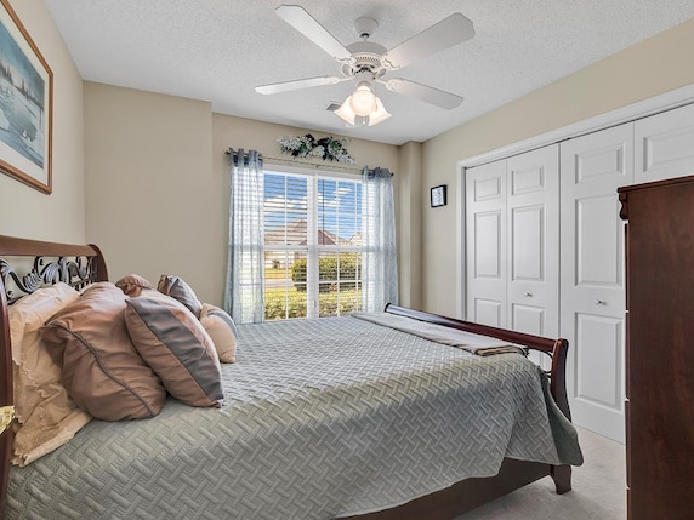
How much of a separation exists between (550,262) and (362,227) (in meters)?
2.02

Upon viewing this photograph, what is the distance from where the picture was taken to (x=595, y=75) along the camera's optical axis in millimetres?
2620

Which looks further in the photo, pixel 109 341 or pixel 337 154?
pixel 337 154

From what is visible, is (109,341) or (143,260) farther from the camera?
(143,260)

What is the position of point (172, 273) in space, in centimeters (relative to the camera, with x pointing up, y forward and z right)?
(-11, 317, -149)

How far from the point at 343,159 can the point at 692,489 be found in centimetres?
366

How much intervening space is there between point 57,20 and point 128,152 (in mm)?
1006

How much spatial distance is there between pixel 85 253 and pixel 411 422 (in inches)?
83.8

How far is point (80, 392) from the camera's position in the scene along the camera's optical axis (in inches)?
42.6

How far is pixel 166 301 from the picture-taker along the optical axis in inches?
56.3

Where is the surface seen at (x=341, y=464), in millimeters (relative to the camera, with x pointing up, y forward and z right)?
(-718, 1294, -19)

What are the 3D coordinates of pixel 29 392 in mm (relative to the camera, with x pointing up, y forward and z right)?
(-373, 1044, -896)

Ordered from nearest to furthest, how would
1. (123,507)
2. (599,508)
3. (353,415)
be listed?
(123,507) < (353,415) < (599,508)

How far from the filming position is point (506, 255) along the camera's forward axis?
3433mm

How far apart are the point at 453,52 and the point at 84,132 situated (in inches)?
110

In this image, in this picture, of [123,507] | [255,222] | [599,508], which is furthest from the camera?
[255,222]

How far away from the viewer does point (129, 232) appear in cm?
304

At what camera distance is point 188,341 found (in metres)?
1.26

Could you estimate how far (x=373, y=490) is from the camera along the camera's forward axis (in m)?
1.36

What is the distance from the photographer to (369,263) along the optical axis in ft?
14.2

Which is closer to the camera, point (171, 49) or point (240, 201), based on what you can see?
point (171, 49)

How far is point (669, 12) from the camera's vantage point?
2070 mm

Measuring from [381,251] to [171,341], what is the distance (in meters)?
3.30
